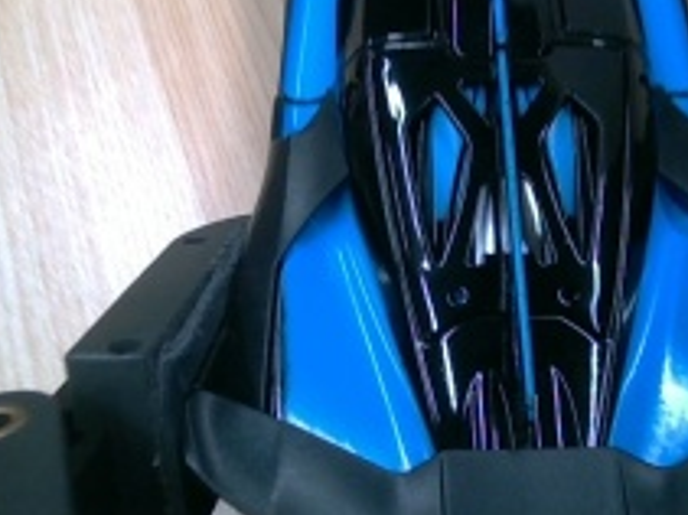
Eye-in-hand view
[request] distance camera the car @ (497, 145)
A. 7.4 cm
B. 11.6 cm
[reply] A.
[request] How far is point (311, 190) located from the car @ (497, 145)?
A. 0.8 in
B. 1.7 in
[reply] A.
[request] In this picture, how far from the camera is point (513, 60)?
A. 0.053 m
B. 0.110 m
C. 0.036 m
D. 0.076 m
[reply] D.
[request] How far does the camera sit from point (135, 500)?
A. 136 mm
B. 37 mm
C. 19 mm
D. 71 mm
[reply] D.
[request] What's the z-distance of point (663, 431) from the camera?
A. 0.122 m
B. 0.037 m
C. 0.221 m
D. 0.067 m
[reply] D.
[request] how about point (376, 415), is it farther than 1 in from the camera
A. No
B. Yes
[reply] B.
